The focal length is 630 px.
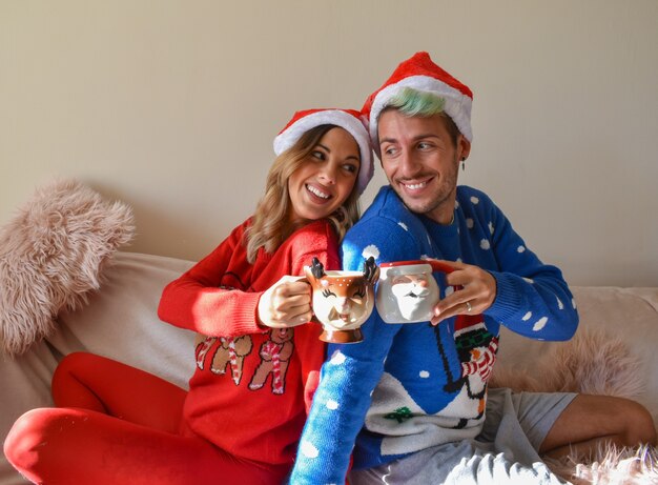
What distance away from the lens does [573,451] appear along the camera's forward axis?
1263 millimetres

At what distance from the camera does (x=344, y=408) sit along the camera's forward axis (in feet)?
3.23

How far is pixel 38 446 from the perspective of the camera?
1.02m

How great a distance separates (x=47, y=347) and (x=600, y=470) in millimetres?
1261

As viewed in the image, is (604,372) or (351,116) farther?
(604,372)

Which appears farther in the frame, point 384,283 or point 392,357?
point 392,357

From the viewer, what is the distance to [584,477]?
1.07 m

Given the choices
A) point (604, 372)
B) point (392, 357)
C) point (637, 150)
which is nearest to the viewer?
point (392, 357)

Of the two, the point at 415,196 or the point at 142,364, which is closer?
the point at 415,196

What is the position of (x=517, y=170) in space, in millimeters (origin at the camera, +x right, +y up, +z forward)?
(568, 215, 1887)

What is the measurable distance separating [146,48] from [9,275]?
708 mm

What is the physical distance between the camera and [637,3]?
184 cm

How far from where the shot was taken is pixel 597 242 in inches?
76.8

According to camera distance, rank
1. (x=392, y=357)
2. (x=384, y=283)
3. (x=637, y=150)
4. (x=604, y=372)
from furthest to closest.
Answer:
1. (x=637, y=150)
2. (x=604, y=372)
3. (x=392, y=357)
4. (x=384, y=283)

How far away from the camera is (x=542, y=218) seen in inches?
75.6

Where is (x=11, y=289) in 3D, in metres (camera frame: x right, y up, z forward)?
(-0.74, -0.11, 1.46)

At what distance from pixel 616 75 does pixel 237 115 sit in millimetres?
1130

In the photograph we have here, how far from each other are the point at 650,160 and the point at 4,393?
1.88 m

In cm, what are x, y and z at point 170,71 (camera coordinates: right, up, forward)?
(-44, 48, 174)

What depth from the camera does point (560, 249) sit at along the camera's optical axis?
1943mm

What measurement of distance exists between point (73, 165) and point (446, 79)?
1120 mm

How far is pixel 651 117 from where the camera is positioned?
6.24ft

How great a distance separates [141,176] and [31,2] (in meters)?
0.54
